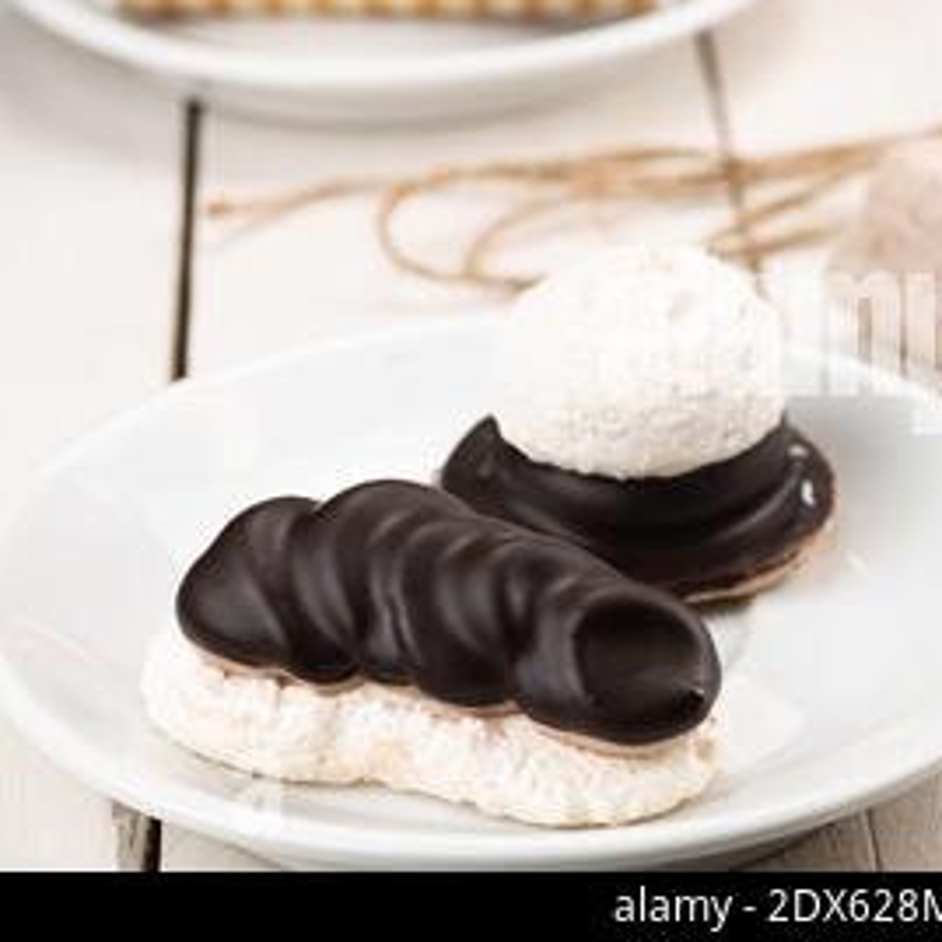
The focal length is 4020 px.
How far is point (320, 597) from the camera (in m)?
0.586
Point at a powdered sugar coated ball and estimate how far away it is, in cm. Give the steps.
Pixel: (639, 365)
Edges: (495, 383), (782, 348)
Size in pixels = √((782 − 495)² + (383 − 348)²) = 289 px
Real size ≈ 4.5 cm
Depth = focal length × real size / size in pixels = 4020 × 4.5 / 289 = 62.6 cm
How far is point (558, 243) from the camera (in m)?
0.790
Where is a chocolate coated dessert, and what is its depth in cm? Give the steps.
Pixel: (453, 611)
Edges: (201, 562), (719, 674)
Size in pixels = √((719 − 201)² + (674 − 562)²) = 530 px
Real size ≈ 7.7 cm
Depth = focal length × real size / size in pixels = 4020 × 7.7 / 530 = 58.4 cm
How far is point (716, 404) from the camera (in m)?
0.631
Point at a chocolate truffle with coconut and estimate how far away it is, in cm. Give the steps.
Pixel: (649, 425)
Edges: (516, 309), (803, 555)
Size in pixels = √((803 − 516)² + (555 − 309)²) = 378 px
Real size ≈ 6.0 cm
Depth = focal length × real size / size in pixels = 4020 × 6.0 / 378 = 63.8 cm
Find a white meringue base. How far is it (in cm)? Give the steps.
Pixel: (411, 747)
Edges: (145, 698), (691, 796)
Size in pixels = √((691 − 145)² + (796 − 698)²) = 555 px
Real size ≈ 8.0 cm
Depth = focal length × real size / size in pixels = 4020 × 8.0 / 555 = 57.9 cm
